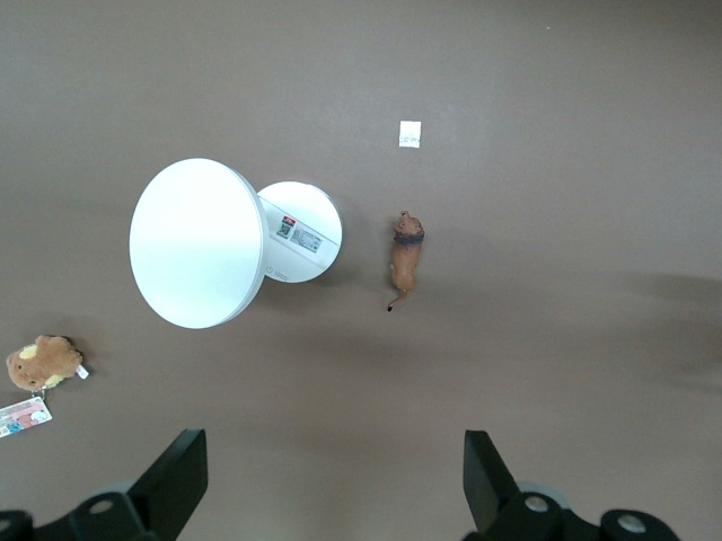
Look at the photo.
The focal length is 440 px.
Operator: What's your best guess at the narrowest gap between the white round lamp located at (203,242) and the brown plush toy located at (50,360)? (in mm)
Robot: 260 mm
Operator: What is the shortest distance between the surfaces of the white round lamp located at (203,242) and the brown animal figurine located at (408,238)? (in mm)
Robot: 58 mm
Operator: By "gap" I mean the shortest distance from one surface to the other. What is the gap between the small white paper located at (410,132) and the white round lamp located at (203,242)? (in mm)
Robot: 104 mm
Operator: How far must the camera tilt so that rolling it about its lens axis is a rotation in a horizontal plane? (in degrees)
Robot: 11°
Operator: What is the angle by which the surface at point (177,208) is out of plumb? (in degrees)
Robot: 74°
